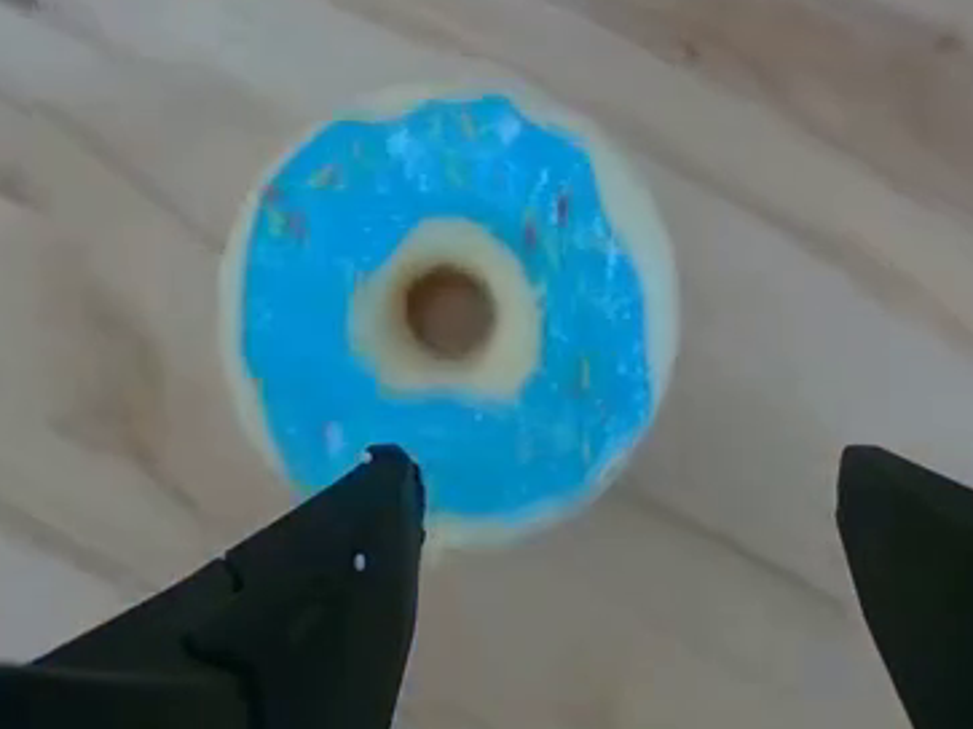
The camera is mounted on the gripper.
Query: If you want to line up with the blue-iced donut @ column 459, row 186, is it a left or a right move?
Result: left
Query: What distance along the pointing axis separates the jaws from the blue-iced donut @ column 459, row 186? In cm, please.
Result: 5.0
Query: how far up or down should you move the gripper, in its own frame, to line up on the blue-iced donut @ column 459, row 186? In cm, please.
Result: up by 2.7
